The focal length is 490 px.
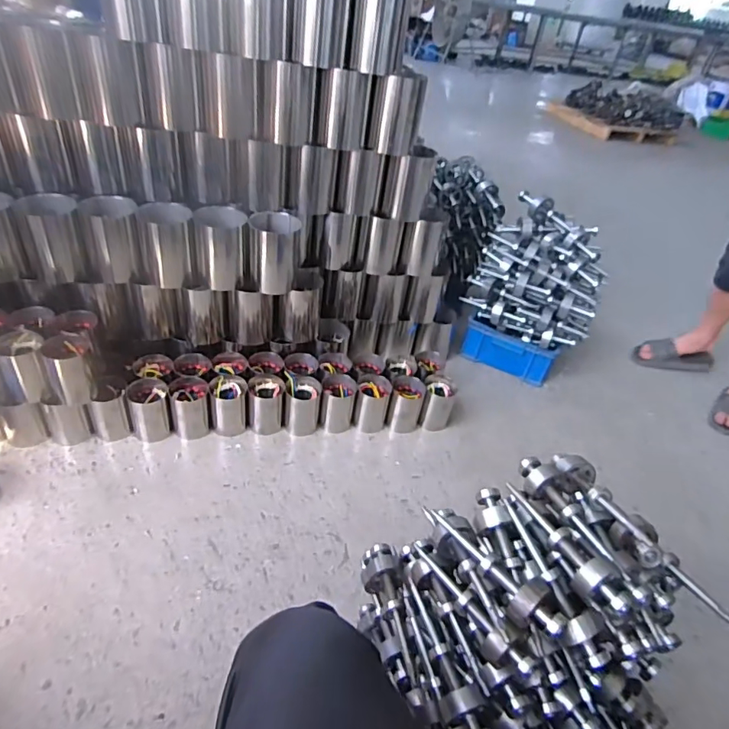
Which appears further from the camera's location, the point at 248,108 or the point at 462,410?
the point at 462,410

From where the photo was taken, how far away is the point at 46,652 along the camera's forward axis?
803mm

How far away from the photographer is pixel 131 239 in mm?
1088

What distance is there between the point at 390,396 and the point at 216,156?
2.313ft

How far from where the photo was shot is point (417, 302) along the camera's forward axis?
145.4cm

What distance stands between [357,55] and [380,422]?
83.9cm

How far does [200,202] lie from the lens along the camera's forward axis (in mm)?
1173

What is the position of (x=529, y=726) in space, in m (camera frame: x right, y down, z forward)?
(0.189, 0.415, 0.567)

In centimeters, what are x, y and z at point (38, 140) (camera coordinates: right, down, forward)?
(-68.7, -47.1, 104.1)

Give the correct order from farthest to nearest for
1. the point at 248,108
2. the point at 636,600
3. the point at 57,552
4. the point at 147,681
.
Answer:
the point at 248,108
the point at 57,552
the point at 147,681
the point at 636,600

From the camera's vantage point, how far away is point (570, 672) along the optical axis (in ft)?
1.811

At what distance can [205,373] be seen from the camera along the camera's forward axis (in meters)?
1.241

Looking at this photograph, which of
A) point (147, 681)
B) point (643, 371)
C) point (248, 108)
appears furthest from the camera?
point (643, 371)

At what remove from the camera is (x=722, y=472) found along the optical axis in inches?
52.83

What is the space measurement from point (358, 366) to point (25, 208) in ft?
2.719

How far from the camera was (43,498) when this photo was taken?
102.0 cm

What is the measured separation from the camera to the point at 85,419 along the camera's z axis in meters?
1.120

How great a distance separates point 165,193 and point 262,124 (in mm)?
278

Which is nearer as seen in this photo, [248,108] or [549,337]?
[248,108]

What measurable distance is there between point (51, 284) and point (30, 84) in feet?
1.314

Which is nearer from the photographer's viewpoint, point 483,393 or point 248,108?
point 248,108

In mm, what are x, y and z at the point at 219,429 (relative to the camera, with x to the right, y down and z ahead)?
(-356, 161, 1215)

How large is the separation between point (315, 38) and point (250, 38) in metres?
0.127
